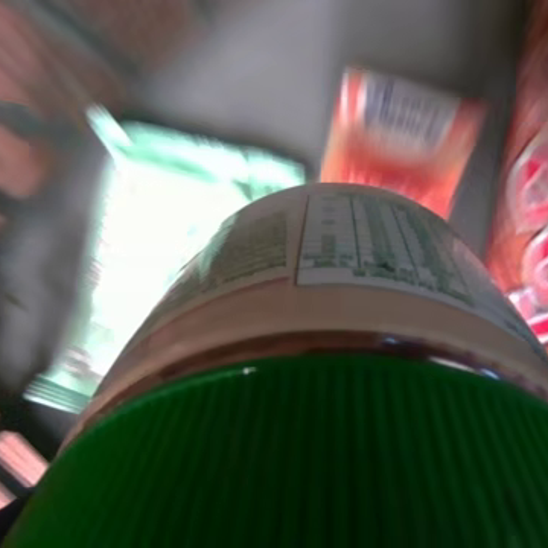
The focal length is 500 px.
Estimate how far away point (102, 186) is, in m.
0.206
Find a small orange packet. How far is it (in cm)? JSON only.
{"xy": [404, 124], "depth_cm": 18.1}
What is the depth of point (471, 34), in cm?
20.4
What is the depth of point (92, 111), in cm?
18.6
